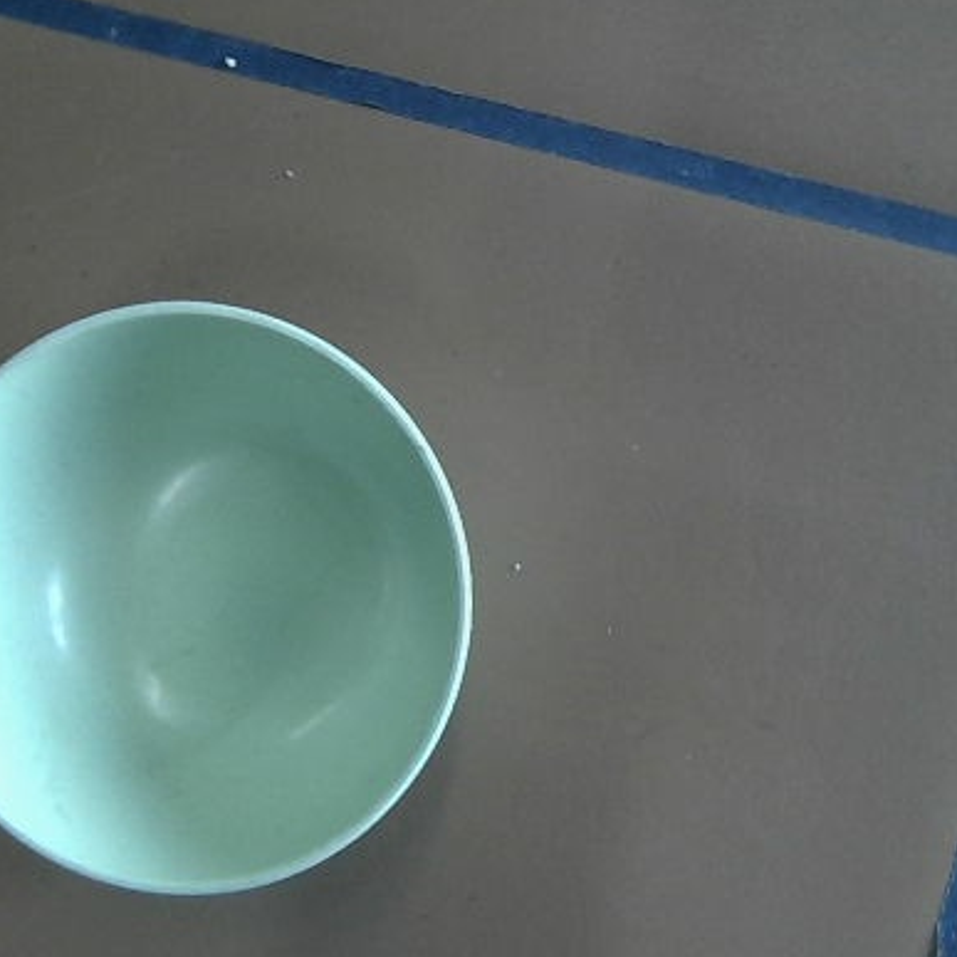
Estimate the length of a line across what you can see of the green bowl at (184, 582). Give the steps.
Real size: about 13.4 cm
Edge pixels: (184, 302), (184, 891)
Apparent size = 891 - 302 = 589 px
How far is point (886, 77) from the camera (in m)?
0.30
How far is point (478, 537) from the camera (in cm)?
31.0
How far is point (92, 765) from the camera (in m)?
0.29
